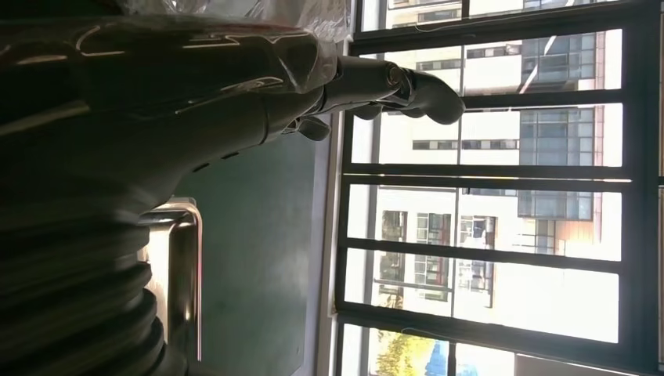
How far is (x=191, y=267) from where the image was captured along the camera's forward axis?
0.984 feet
